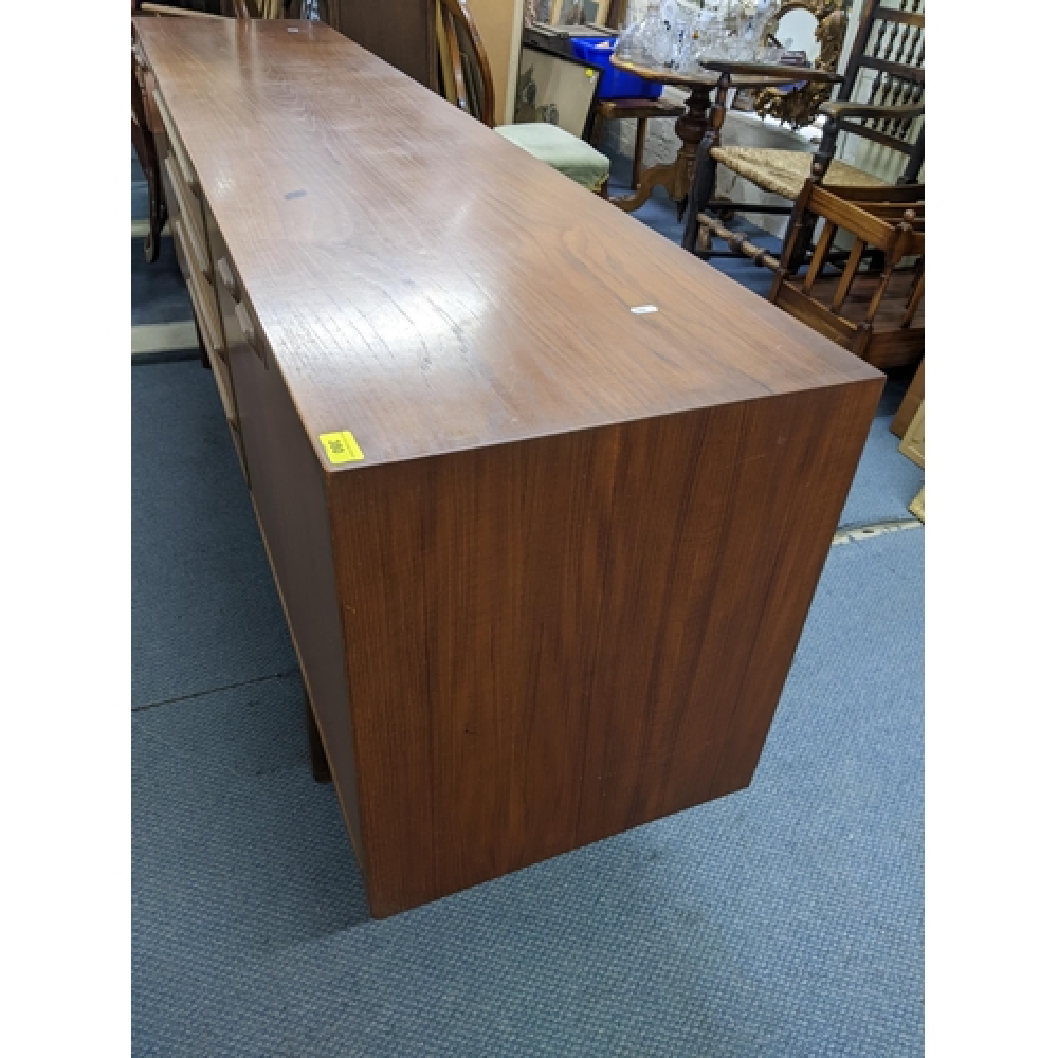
i need the depth for the table leg at pixel (680,163)
Use meters. Answer in JSON.
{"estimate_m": 3.50}
What's the range from the camera to the blue plastic bin? Use meters. Answer in JSON.
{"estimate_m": 3.83}
